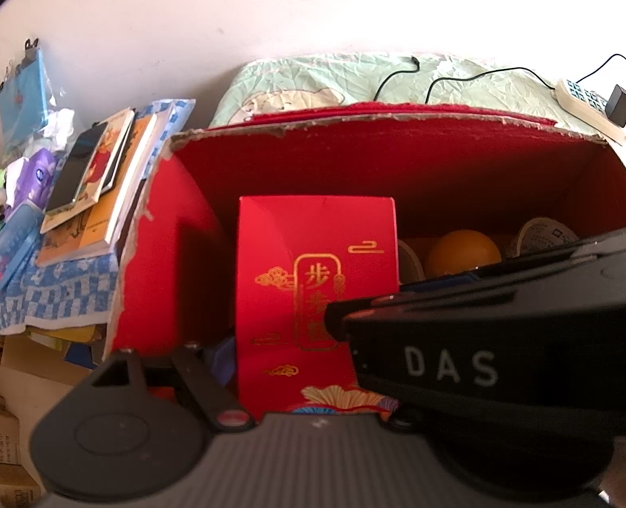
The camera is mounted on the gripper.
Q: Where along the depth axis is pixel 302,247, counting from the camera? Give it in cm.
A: About 13 centimeters.
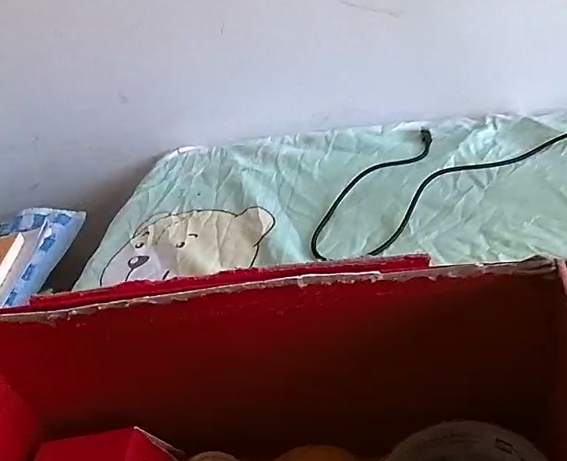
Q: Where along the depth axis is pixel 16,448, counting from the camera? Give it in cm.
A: About 28 centimeters.
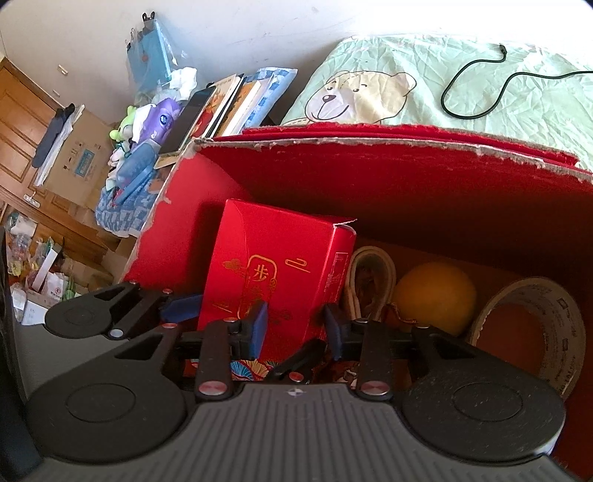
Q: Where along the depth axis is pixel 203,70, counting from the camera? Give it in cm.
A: About 58 centimeters.
